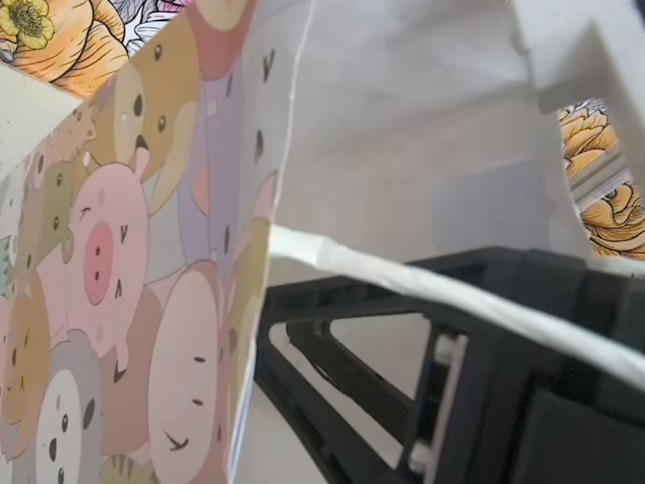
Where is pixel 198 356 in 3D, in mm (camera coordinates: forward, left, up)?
(107, 29, -24)

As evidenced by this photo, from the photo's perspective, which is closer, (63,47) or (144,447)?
(144,447)

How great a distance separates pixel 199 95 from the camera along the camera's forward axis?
124 millimetres

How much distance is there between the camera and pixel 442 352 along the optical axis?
0.367ft

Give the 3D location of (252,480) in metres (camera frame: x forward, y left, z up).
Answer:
(0.221, 0.034, -0.102)

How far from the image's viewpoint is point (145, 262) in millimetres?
133

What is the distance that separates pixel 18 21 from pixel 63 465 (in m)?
0.49

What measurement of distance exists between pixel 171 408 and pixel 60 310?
0.09 metres

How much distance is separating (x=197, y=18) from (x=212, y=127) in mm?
34

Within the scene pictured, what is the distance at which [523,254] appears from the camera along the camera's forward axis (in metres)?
0.11

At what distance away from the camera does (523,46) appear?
0.13m

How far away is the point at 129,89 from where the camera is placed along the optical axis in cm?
15.7

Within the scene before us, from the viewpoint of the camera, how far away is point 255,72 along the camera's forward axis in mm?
107

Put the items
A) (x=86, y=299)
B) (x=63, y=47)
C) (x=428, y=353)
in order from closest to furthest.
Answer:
(x=428, y=353)
(x=86, y=299)
(x=63, y=47)

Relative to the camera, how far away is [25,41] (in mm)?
486

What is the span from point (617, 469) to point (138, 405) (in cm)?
10.0

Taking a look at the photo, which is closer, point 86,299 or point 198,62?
point 198,62

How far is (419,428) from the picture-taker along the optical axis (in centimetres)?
11.3

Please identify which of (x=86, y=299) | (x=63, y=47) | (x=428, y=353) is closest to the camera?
(x=428, y=353)

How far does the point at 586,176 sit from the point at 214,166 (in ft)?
2.96

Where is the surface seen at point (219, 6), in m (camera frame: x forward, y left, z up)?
(0.123, 0.027, 0.056)

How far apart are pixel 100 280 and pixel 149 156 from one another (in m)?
0.04
